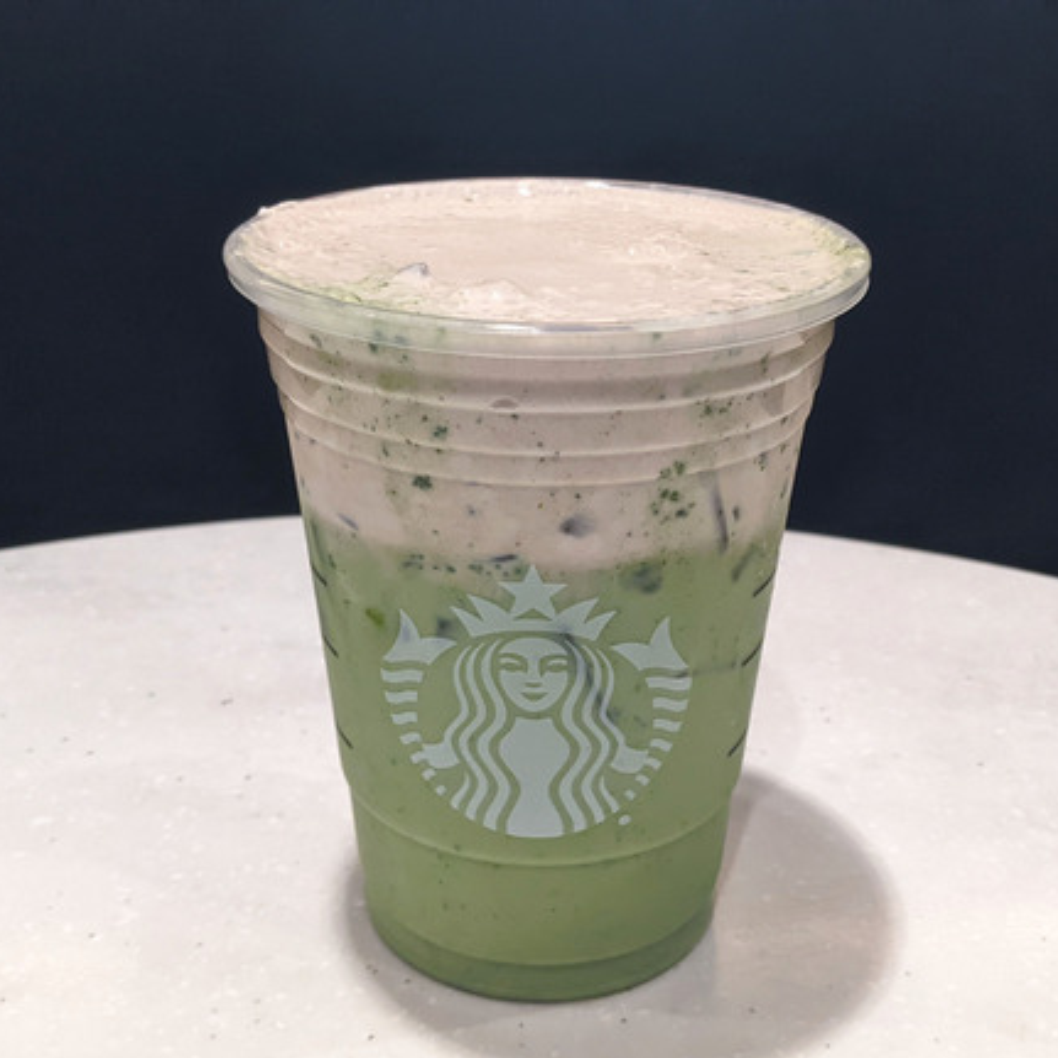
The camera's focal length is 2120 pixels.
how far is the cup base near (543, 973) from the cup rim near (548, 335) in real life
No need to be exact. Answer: It comes to 12 cm.
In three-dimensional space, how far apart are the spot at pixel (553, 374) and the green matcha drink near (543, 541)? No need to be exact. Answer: approx 3 cm
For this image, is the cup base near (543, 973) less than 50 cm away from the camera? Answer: yep
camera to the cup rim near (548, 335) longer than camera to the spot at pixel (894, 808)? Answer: nope
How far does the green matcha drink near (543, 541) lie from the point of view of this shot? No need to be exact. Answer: Estimated at 33 cm.
